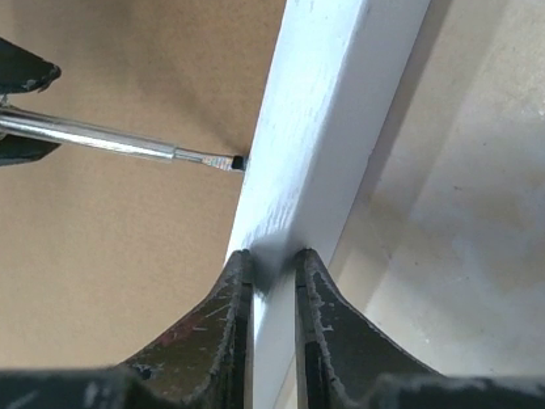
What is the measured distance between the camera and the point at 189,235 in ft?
0.607

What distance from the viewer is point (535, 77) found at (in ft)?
0.352

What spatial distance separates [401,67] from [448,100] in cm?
1.3

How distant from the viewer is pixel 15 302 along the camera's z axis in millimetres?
342

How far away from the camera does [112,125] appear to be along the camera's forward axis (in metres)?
0.215

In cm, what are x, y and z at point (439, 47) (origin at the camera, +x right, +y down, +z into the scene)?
(3.6, -3.4, 11.9)

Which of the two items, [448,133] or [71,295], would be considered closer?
[448,133]

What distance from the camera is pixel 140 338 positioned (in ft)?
0.775

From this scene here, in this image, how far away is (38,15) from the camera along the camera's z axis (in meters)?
0.235

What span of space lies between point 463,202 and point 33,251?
0.237 metres

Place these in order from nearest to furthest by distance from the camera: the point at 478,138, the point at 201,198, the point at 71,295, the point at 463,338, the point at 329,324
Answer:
1. the point at 329,324
2. the point at 478,138
3. the point at 463,338
4. the point at 201,198
5. the point at 71,295

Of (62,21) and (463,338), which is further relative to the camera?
(62,21)

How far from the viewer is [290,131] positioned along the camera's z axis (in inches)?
4.85

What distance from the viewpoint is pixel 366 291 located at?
6.27 inches

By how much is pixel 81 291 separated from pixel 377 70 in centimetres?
19.4

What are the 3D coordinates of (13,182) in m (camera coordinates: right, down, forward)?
(-0.129, -0.011, 0.287)

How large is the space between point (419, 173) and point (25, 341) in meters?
0.298

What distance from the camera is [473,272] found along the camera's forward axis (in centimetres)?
13.2

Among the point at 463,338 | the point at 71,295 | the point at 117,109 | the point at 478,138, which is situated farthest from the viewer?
the point at 71,295

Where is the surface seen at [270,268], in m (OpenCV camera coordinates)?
(0.000, 0.016, 0.144)

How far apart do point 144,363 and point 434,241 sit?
3.27 inches

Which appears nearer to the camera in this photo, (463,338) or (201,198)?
(463,338)
